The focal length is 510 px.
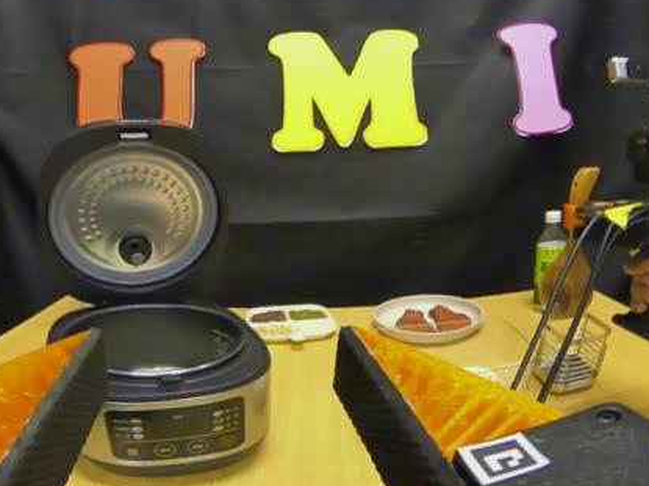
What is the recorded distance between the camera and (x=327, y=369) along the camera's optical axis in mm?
719

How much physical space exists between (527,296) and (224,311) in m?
0.668

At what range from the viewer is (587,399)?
56.3 cm

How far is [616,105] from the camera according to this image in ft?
3.222

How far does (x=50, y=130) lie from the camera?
0.933 meters

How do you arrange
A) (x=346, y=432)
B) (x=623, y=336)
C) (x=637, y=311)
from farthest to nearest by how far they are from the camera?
(x=623, y=336) > (x=346, y=432) > (x=637, y=311)

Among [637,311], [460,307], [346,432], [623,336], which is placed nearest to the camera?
[637,311]

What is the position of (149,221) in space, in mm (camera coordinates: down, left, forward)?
(-25, 212, 584)

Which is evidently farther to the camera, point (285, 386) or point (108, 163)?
point (285, 386)

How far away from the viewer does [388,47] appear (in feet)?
3.242

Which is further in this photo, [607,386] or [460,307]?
[460,307]

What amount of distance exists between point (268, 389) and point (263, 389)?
0.039 ft

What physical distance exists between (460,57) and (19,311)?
1208 mm

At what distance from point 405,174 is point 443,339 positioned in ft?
1.401

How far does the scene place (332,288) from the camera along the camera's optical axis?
3.582ft

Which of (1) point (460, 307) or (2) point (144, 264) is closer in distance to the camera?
(2) point (144, 264)

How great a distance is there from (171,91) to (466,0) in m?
0.700

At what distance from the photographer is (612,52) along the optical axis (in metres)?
0.964

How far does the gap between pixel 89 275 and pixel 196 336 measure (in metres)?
0.151

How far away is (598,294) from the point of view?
90.6cm

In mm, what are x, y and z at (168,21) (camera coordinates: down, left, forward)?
(-531, 329, 925)

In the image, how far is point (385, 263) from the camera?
109.5 centimetres

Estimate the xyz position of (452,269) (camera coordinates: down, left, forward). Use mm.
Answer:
(78, -289, 1107)
